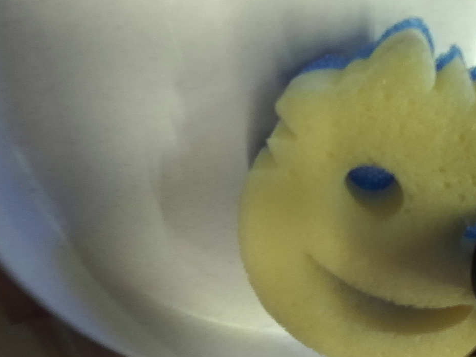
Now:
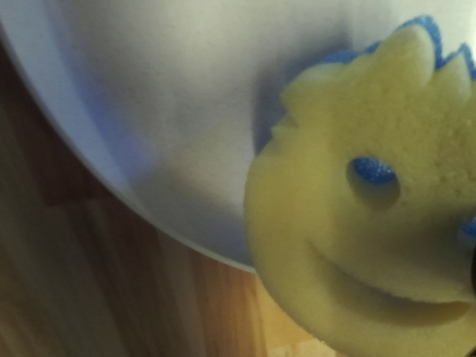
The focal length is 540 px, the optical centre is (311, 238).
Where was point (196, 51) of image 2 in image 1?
[147, 181]
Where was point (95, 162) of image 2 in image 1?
[47, 295]
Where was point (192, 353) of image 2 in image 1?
out of view
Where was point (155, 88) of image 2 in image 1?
[108, 216]
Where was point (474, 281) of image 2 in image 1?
on the gripper
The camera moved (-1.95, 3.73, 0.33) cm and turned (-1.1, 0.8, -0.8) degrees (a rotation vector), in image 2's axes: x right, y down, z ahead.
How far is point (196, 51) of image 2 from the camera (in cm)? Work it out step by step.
Match in image 1: (147, 181)
Lens distortion: small
With the camera's turn undone = (147, 181) rotated by (1.1, -0.8, 0.8) degrees = (139, 168)
Shift in y = 168 - 51 = 117 px
Pixels from centre = 168 - 238 = -70 px
Depth = (focal length * move down - pixels from centre * move ahead) / shift = (540 * 3.73 - (-70) * 0.33) / 117 = (2014.2 - (-23.1)) / 117 = 2037.3 / 117 = 17.4 cm
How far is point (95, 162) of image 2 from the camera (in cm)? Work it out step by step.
Match in image 1: (47, 295)
Lens distortion: small
With the camera's turn undone = (47, 295) rotated by (1.1, -0.8, 0.8) degrees = (37, 281)
Shift in y = 281 - 162 = 119 px
Pixels from centre = 281 - 238 = 43 px
Depth = (focal length * move down - pixels from centre * move ahead) / shift = (540 * 3.73 - 43 * 0.33) / 119 = (2014.2 - 14.19) / 119 = 2000.01 / 119 = 16.8 cm
